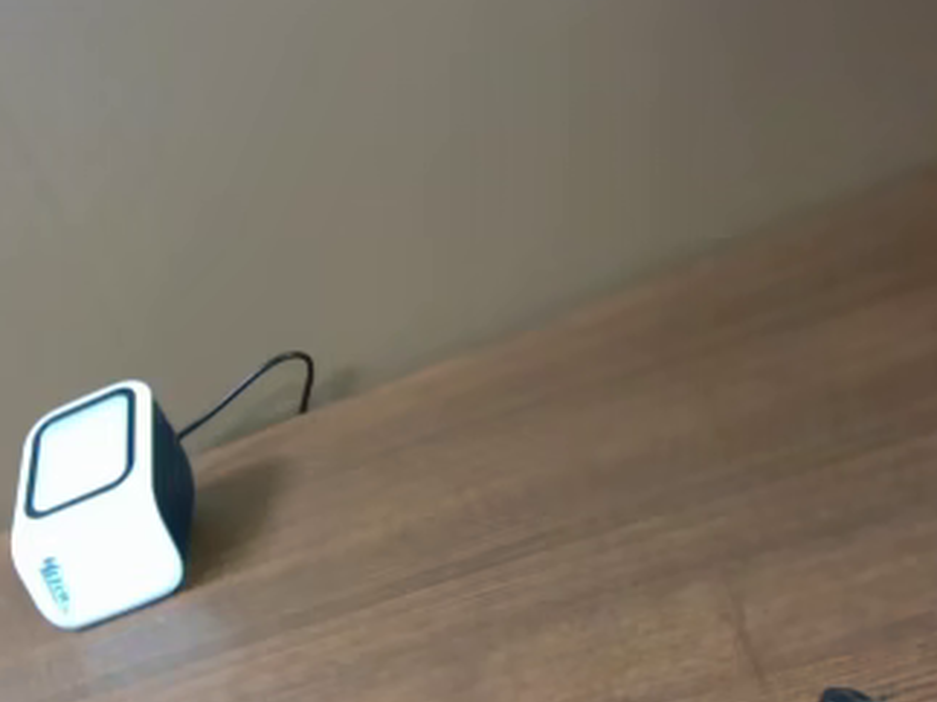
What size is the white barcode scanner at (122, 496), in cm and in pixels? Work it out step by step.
Physical size ≈ 10.6 cm
Opposite edges: (12, 541), (189, 470)
Apparent size = √((189 - 12)² + (541 - 470)²) = 191 px
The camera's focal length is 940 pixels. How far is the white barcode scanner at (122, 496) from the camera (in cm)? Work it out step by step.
Distance from the camera = focal length × physical size / apparent size = 940 × 10.6 / 191 = 52.2 cm
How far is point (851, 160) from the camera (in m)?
0.60
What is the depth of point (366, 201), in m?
0.61
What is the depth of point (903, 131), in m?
0.59
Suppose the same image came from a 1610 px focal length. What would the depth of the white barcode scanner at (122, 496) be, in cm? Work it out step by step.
Distance from the camera = focal length × physical size / apparent size = 1610 × 10.6 / 191 = 89.4 cm
